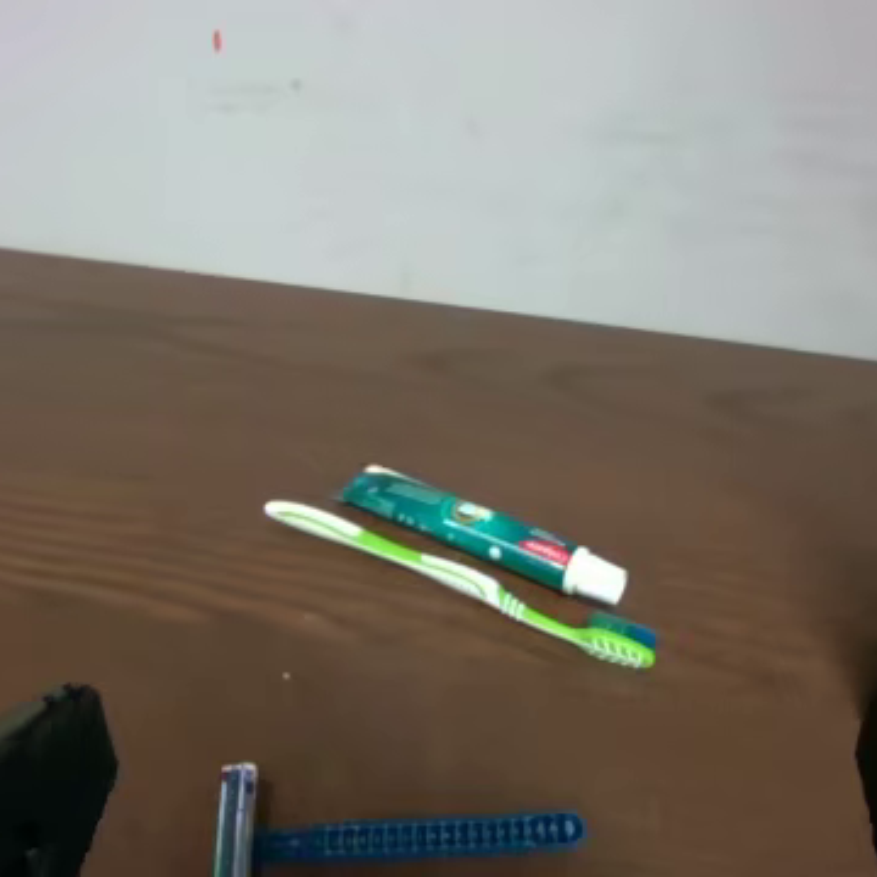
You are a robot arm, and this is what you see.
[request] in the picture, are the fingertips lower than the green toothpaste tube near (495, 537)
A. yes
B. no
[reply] A.
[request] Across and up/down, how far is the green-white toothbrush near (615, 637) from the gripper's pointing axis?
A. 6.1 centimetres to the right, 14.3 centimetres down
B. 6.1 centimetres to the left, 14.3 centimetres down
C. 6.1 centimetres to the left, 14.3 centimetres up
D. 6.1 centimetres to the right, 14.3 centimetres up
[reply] A.
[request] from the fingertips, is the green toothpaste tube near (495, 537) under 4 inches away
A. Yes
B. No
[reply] B.
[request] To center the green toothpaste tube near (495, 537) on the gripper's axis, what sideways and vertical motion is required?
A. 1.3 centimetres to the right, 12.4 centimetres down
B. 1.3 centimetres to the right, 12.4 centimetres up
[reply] A.
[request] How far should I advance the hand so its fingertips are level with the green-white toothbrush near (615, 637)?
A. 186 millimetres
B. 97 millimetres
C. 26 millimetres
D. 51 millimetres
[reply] A.
